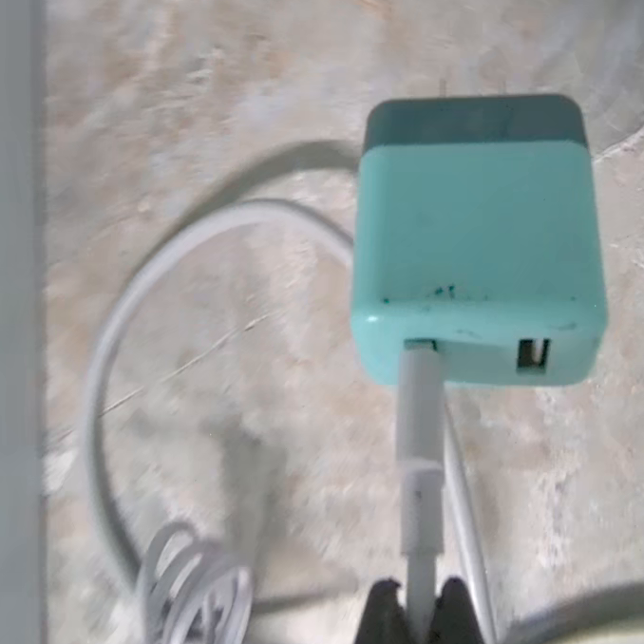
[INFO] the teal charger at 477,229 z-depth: 10.4 centimeters
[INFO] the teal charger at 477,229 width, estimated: 3.9 centimeters
